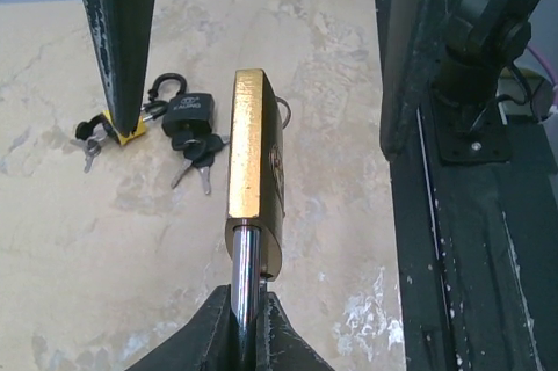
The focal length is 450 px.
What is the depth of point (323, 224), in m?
0.452
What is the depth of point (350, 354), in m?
0.385
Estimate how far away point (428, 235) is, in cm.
43.7
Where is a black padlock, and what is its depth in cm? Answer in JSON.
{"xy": [189, 110], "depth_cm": 51.0}
